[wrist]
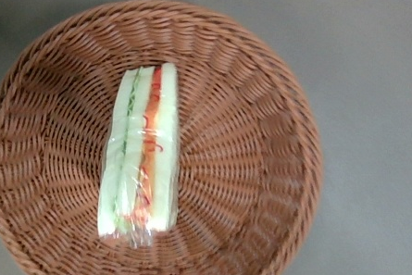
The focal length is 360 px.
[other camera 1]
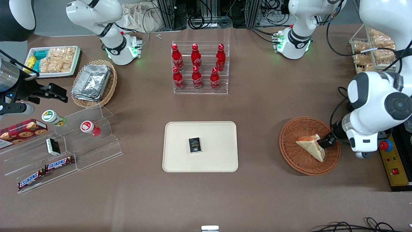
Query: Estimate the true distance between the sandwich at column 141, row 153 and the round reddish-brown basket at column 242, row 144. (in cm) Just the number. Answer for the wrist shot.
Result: 12
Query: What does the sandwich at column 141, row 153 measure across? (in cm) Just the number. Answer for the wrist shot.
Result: 6
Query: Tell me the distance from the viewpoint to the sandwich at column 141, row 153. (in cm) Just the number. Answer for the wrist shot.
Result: 26
